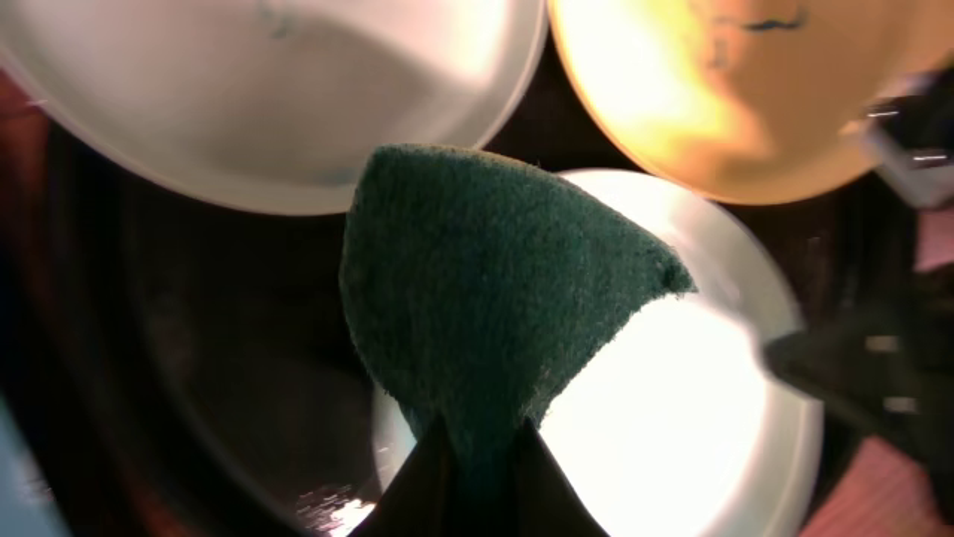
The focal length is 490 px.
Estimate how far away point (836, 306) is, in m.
0.242
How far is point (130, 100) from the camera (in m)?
0.172
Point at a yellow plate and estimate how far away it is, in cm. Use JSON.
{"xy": [726, 87], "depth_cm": 22.1}
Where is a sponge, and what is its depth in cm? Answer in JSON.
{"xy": [501, 273], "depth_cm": 8.5}
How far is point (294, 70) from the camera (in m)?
0.187
